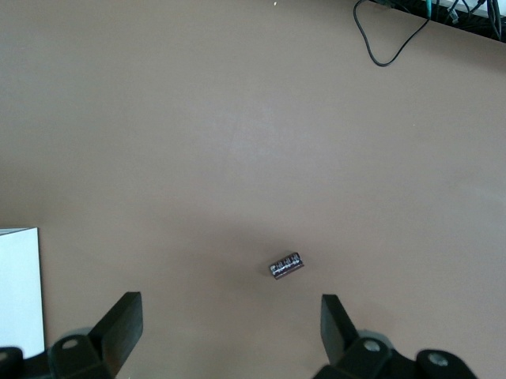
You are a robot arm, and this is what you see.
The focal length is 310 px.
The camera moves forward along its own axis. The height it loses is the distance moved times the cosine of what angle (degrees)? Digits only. 3
